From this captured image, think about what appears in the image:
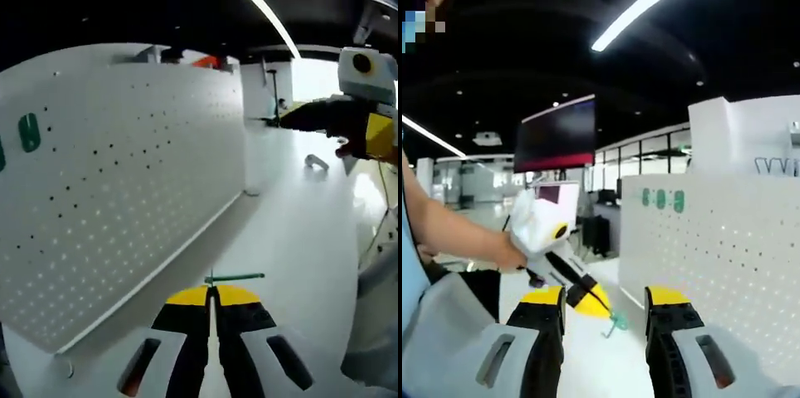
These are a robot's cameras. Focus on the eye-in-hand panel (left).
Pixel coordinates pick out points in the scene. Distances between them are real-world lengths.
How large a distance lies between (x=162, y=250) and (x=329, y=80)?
5.65m

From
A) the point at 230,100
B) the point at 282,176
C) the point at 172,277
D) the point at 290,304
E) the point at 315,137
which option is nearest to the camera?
the point at 290,304

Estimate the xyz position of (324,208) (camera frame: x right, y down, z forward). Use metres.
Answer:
(0.369, 0.027, 0.423)

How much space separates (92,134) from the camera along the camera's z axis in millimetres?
183

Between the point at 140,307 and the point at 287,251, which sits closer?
the point at 140,307

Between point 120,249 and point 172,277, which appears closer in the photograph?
point 120,249

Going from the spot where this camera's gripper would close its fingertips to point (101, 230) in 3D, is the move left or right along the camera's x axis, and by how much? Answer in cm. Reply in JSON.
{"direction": "left", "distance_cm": 14.6}

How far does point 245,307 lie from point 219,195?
1.288 ft

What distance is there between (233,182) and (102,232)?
380mm

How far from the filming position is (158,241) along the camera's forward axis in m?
0.32

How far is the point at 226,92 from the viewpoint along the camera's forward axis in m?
0.38

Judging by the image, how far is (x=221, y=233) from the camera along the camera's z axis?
411 mm

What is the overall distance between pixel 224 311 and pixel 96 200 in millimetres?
213

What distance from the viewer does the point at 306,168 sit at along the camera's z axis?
68.5cm

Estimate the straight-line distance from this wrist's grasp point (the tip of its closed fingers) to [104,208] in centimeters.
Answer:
17.4

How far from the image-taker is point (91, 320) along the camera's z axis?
216 mm

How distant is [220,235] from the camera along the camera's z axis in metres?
0.41

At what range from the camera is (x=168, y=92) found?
0.837 ft

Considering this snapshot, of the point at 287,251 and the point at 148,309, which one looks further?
the point at 287,251

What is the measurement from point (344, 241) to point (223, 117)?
423 mm

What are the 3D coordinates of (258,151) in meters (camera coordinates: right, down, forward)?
(0.336, -0.275, 0.943)

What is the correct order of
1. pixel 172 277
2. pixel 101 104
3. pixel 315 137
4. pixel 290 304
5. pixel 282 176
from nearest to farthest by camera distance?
pixel 101 104 → pixel 290 304 → pixel 172 277 → pixel 282 176 → pixel 315 137

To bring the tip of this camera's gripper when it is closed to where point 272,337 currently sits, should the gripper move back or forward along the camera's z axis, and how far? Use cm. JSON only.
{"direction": "back", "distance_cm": 7.7}

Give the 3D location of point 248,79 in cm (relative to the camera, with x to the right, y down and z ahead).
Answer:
(142.8, -362.8, 427.1)

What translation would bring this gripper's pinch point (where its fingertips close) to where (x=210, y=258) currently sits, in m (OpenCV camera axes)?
(0.018, 0.070, 0.227)

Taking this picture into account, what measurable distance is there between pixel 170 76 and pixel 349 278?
1.643 feet

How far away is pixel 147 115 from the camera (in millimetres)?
239
